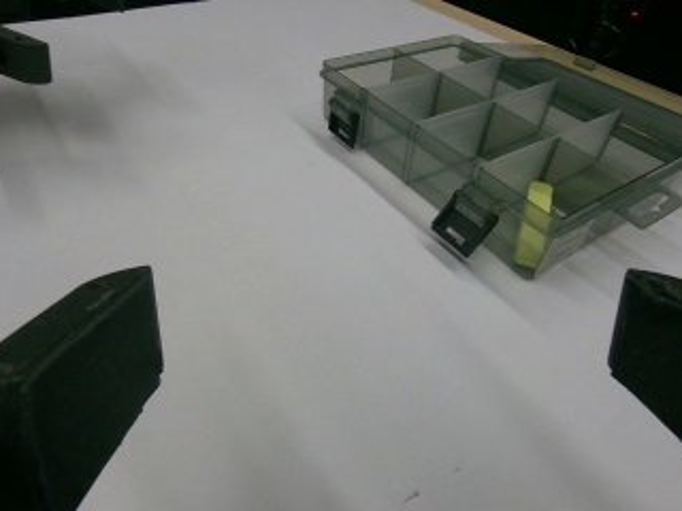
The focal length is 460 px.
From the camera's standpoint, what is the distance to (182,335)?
200 mm

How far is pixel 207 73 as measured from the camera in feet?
1.278

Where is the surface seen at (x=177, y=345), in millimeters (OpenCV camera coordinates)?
(-69, 38, 195)

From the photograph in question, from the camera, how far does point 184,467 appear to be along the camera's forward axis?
0.160 m

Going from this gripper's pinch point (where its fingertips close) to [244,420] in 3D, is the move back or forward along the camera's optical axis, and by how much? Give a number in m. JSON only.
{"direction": "forward", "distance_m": 0.061}

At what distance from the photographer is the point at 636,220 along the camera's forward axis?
0.710 feet

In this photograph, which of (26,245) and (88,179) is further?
(88,179)

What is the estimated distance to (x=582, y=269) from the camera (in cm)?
24.0

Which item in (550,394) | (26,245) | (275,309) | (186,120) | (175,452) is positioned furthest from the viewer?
(186,120)

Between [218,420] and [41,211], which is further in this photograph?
[41,211]

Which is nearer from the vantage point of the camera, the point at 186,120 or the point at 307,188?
the point at 307,188

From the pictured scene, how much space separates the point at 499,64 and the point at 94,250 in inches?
11.79

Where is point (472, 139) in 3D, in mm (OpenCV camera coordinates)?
(84, -74, 294)

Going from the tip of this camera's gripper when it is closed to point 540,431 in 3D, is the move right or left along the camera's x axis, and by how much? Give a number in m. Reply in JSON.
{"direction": "right", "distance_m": 0.067}

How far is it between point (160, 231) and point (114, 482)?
128mm

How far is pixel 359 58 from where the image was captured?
0.327 meters

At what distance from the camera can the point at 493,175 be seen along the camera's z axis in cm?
22.1

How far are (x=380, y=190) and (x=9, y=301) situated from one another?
0.197 metres

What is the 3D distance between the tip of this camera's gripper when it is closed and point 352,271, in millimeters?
119

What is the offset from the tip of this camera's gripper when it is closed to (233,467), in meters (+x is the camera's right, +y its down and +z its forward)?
(-0.047, 0.068, 0.049)

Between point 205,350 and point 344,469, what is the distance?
0.246 ft

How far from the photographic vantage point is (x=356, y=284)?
0.739ft

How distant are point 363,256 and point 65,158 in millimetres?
200

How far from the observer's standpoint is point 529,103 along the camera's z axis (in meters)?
0.307

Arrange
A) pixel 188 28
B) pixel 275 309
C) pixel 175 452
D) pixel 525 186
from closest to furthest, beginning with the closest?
pixel 175 452
pixel 275 309
pixel 525 186
pixel 188 28

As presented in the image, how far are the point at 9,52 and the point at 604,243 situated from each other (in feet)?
1.075

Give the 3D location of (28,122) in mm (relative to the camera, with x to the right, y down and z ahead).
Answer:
(-215, -92, 318)
